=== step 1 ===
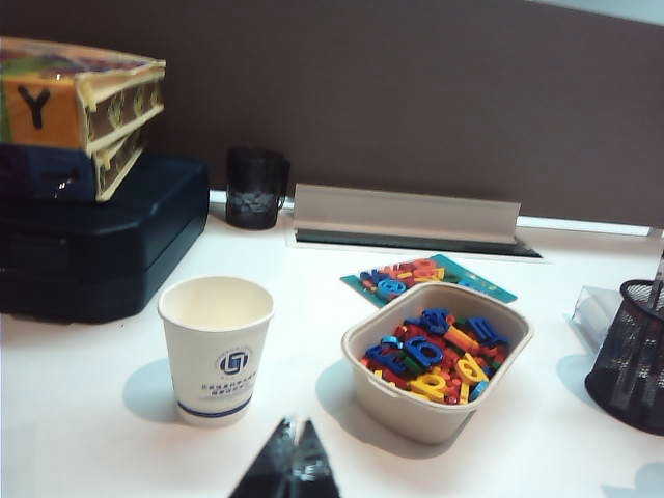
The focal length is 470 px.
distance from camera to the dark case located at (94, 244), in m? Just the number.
0.385
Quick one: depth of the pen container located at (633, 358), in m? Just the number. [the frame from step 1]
0.383
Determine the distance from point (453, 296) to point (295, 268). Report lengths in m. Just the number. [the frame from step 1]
0.198
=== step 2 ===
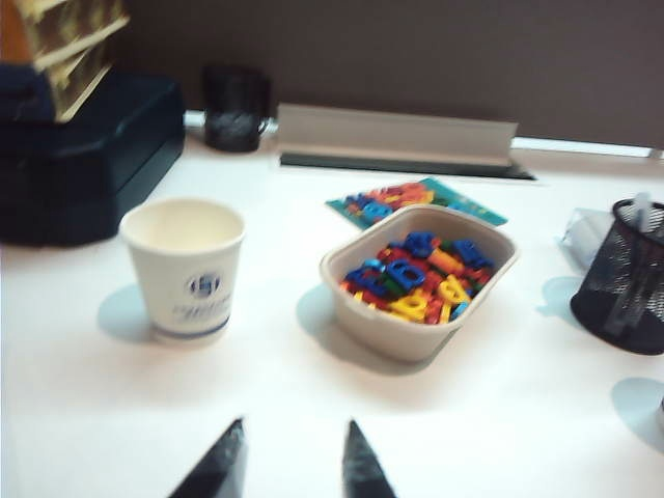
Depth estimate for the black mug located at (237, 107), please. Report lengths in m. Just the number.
0.604
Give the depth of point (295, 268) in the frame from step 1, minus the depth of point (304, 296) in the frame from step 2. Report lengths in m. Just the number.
0.182
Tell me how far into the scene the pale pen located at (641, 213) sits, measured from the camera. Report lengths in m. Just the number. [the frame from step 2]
0.354
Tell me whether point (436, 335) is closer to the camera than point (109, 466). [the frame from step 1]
no
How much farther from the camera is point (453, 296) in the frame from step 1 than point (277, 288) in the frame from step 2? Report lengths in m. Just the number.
0.075
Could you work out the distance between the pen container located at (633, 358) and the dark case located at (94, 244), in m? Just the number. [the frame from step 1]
0.446
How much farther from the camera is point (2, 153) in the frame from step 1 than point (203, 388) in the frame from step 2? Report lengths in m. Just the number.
0.095
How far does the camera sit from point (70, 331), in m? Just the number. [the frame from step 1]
0.401
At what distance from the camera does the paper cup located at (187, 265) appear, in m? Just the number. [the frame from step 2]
0.275
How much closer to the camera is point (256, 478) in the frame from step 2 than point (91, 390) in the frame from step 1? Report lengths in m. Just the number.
0.091
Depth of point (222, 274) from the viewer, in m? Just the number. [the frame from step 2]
0.296
